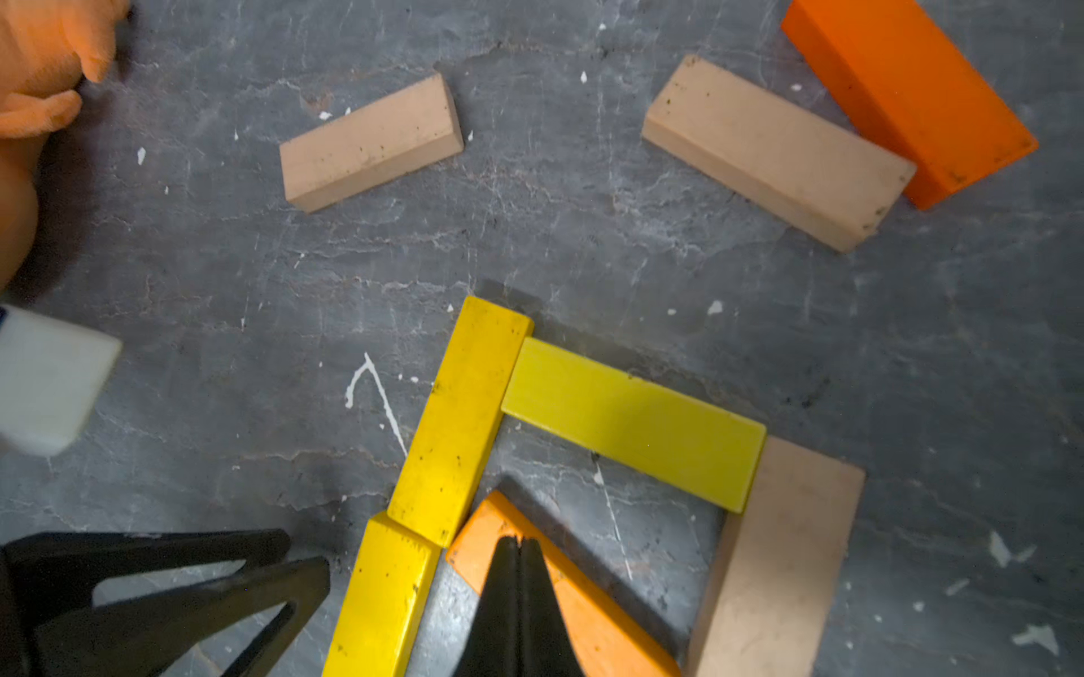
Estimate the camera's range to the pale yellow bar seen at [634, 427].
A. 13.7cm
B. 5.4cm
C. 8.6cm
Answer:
A.
